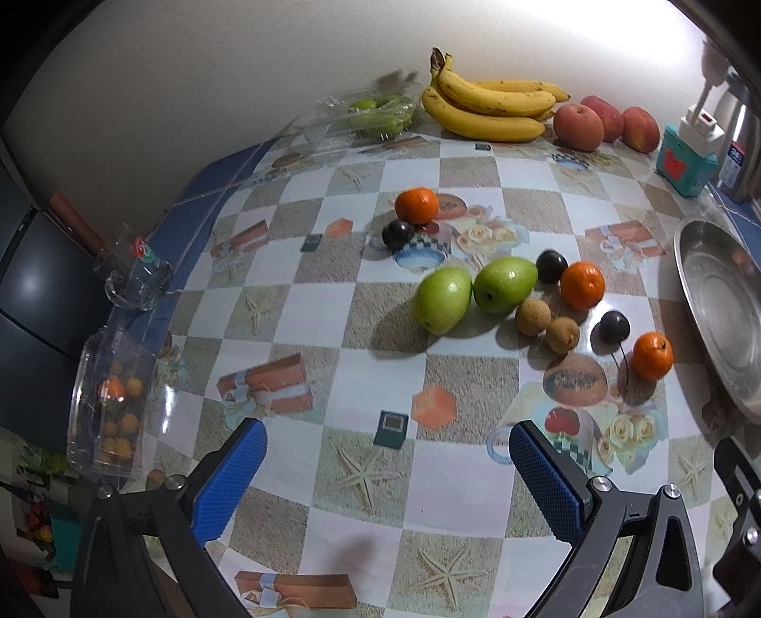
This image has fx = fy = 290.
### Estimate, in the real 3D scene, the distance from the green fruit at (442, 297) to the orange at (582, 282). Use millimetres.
~105 mm

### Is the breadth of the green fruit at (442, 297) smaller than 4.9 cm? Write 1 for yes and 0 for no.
1

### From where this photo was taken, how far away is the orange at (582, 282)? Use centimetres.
~17.1 cm

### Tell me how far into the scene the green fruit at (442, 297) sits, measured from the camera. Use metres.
~0.186 m

